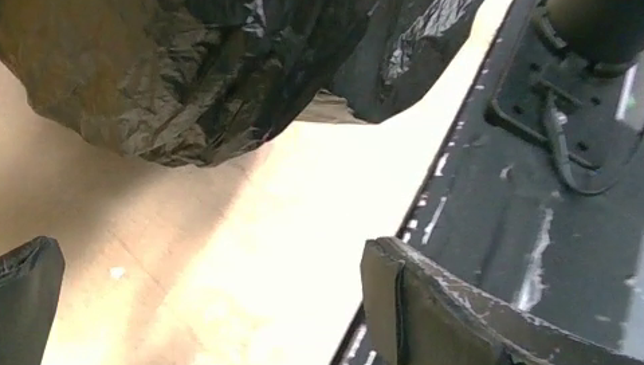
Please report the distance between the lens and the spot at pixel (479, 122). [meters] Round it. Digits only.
0.34
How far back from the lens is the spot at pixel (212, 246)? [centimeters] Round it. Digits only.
26
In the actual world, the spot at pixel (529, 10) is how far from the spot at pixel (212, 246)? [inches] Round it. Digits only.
11
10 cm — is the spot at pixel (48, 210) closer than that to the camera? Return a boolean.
false
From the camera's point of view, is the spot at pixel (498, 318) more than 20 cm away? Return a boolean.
false
